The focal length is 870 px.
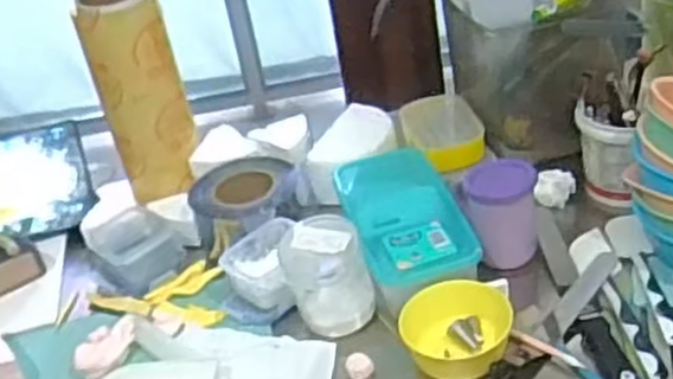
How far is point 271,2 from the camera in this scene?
2694 millimetres

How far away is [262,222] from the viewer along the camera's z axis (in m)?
1.07

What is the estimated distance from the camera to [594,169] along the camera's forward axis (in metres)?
1.05

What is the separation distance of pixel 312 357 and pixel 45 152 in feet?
1.72

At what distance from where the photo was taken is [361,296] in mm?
998

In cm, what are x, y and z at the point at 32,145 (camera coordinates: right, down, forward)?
(-40.5, -6.2, 123.6)

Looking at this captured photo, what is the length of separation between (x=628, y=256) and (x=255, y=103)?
2.02 meters

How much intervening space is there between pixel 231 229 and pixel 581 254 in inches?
16.44

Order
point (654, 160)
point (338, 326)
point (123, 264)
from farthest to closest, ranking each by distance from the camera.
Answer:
point (123, 264), point (338, 326), point (654, 160)

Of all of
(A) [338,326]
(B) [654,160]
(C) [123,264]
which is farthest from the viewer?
(C) [123,264]

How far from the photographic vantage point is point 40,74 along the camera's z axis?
2.75 meters

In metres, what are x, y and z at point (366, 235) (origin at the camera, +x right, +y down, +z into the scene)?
(0.037, 0.053, 1.023)

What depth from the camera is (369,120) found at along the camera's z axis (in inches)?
46.83

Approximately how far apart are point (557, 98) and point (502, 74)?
101 mm

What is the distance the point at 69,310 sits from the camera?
1.09 metres

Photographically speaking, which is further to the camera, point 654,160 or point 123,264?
point 123,264

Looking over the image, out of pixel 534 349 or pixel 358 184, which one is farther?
pixel 358 184

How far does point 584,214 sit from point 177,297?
52.1 centimetres

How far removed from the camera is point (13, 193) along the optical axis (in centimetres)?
122.5

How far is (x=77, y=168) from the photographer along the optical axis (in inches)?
49.31

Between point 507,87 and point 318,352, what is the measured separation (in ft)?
1.42

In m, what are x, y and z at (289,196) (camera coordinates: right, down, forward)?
(-0.055, 0.007, 1.097)

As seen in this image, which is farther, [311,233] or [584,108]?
[584,108]
